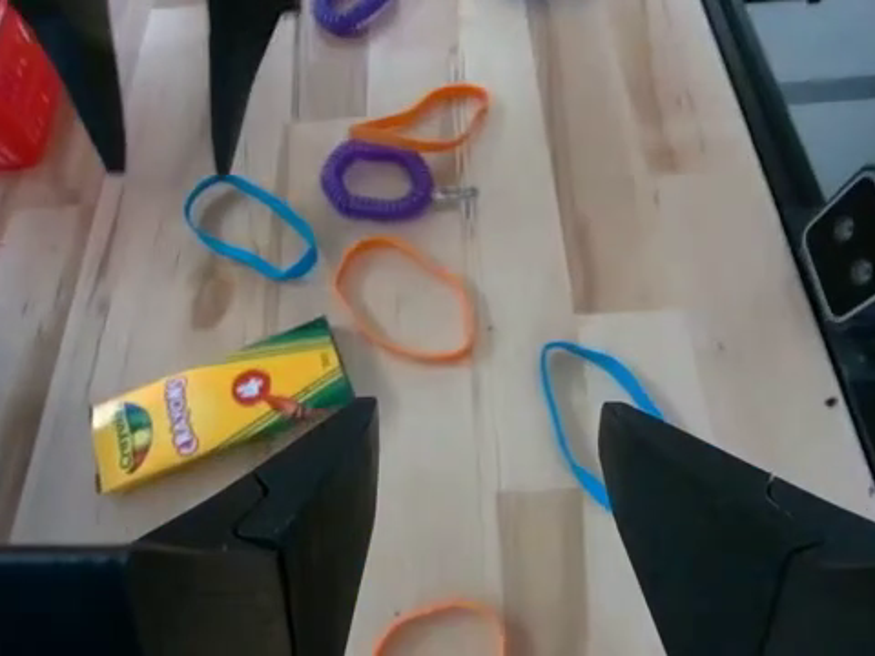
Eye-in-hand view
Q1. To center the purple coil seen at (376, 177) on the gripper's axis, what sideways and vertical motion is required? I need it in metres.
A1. left: 0.038 / up: 0.029

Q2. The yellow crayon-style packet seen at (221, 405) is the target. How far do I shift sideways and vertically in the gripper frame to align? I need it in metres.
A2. left: 0.091 / down: 0.047

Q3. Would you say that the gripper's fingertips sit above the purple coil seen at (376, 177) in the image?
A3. no

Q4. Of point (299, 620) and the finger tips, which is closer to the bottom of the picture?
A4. point (299, 620)

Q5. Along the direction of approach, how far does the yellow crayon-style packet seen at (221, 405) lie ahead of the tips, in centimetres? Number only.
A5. 10.3

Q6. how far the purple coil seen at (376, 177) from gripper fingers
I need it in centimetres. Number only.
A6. 19.9

